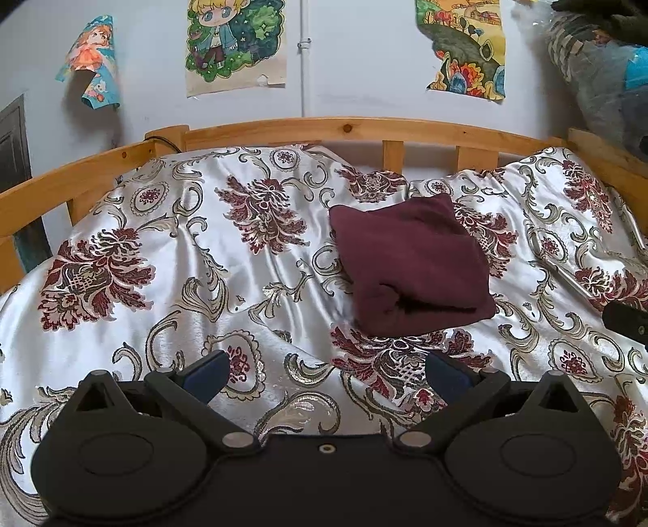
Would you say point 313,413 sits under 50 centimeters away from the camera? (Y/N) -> Y
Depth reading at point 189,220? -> about 38.2 centimeters
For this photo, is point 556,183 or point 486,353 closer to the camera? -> point 486,353
